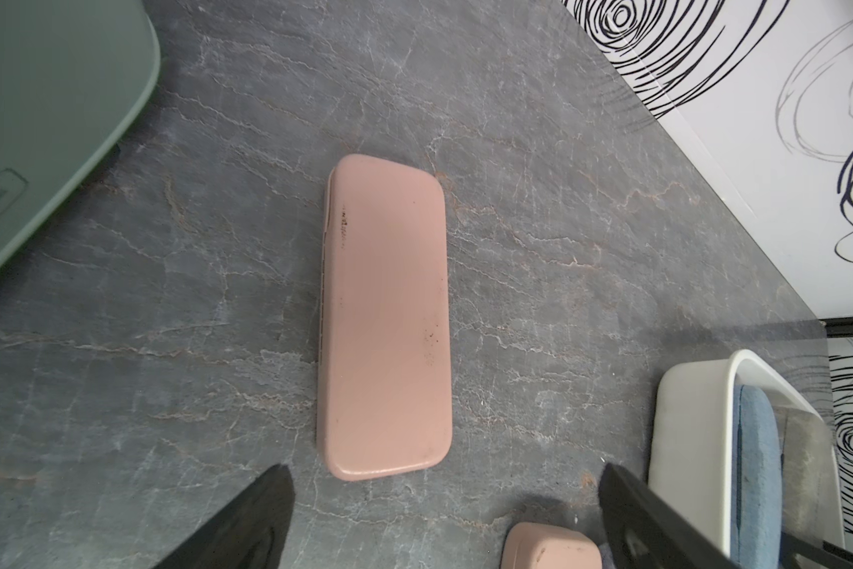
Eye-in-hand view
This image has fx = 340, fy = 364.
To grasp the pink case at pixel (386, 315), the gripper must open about 3 inches.
